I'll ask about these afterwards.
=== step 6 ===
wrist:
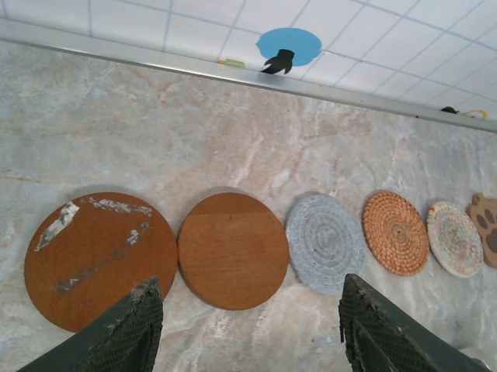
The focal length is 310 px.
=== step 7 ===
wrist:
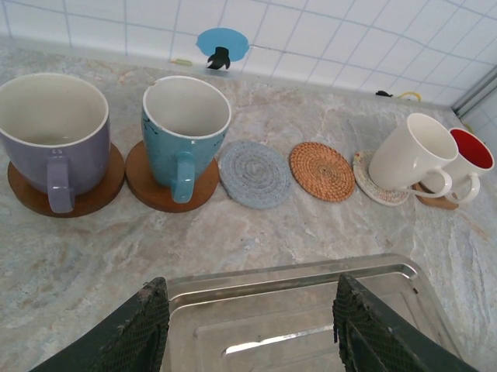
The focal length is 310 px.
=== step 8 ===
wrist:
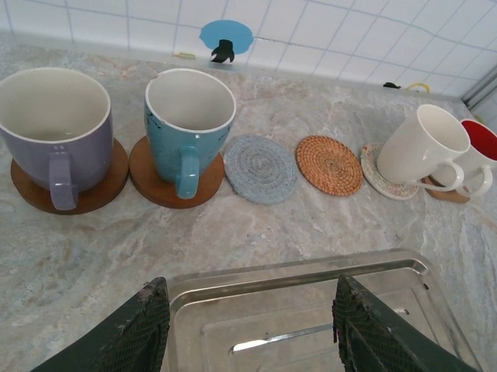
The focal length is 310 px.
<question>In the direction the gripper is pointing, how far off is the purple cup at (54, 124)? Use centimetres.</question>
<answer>23.0 cm.</answer>
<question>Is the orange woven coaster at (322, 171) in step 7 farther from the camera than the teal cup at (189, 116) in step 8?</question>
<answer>Yes.</answer>
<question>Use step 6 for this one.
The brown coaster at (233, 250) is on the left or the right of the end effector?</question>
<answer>Left.</answer>
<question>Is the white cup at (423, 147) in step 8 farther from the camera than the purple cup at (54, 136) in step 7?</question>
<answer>Yes.</answer>
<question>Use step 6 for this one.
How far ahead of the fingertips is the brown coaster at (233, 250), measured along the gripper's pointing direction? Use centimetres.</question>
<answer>15.3 cm.</answer>
